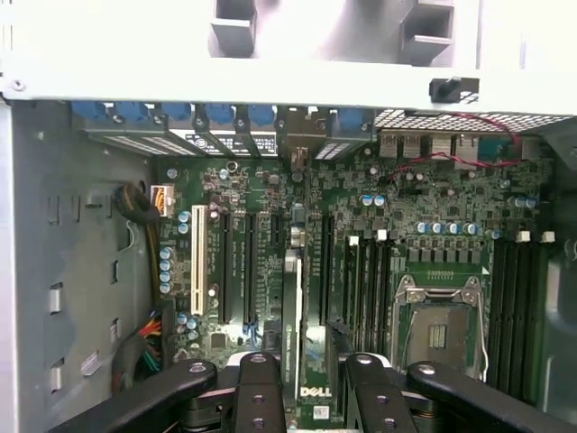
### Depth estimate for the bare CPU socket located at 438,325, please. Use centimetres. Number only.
29.4

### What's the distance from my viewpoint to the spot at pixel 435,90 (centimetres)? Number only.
13.6

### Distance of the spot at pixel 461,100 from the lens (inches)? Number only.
5.4

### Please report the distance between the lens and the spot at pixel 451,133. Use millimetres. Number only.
252

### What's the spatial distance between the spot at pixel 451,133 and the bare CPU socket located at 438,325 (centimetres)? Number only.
15.5

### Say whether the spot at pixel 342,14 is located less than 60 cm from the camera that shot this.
Yep.

